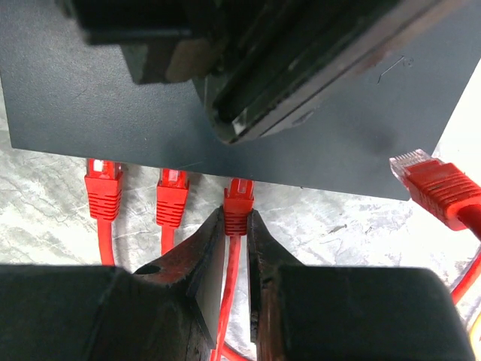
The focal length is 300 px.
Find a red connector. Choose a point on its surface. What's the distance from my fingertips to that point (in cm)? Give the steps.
Where the fingertips would meet: pixel (235, 215), depth: about 14.9 cm
Red connector: pixel (173, 187), depth: about 12.7 cm
Ahead = object depth - fingertip depth = 12.7 - 14.9 = -2.2 cm
Right of the fingertips: about -2.6 cm
Down from the fingertips: about -1.5 cm
Distance = sqrt(ahead^2 + right^2 + down^2) = sqrt((-2.2)^2 + (-2.6)^2 + (-1.5)^2) = 3.7 cm
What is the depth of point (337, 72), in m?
0.034
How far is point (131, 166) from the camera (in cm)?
13.8
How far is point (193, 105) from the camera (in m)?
0.108
